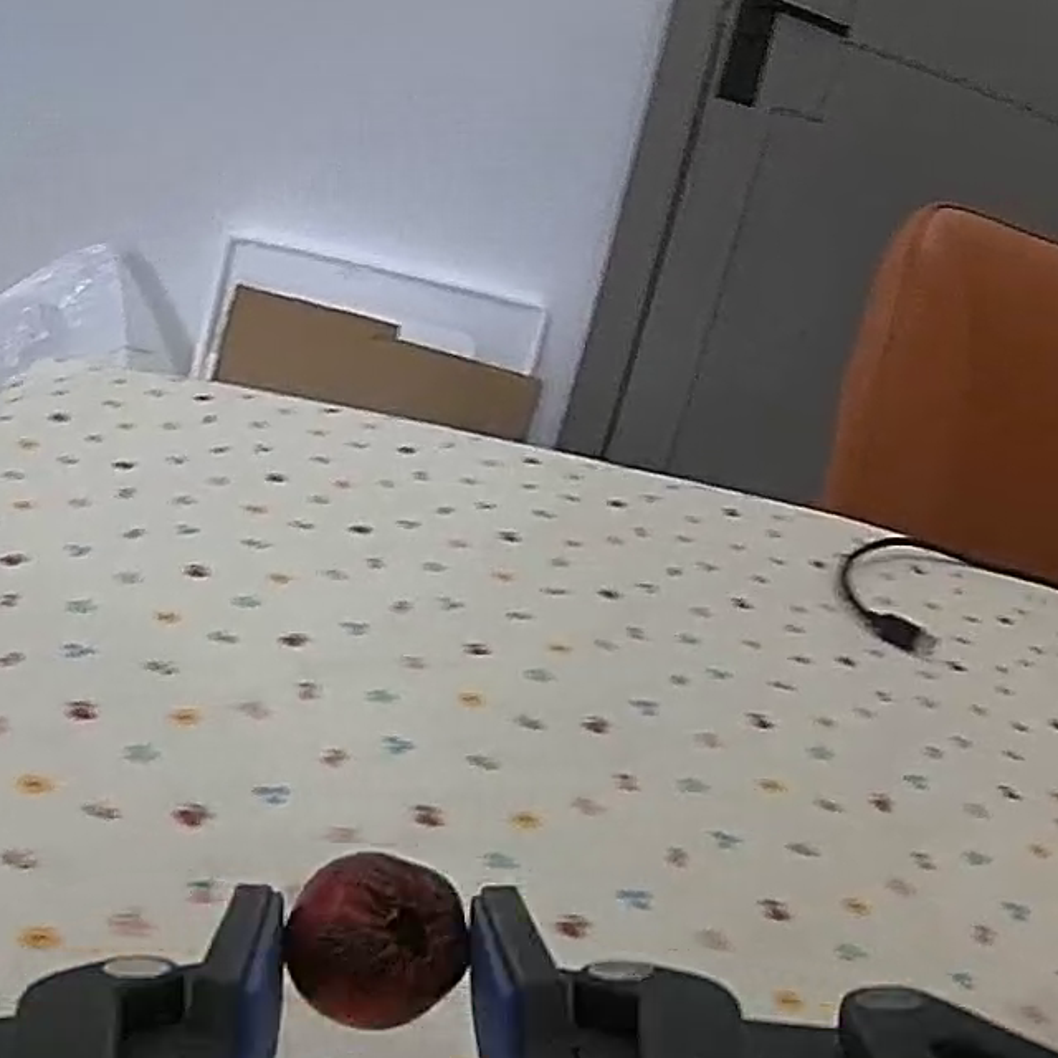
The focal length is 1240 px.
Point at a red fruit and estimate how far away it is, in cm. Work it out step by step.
Position in the image: (374, 934)
Opposite edges: (376, 853), (376, 1029)
Apparent size = 1029 - 853 = 176 px
Physical size ~ 2.2 cm
Depth = focal length * physical size / apparent size = 1240 * 2.2 / 176 = 15.5 cm
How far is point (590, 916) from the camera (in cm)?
27.5
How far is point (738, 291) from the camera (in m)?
1.623
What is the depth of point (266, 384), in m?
1.707
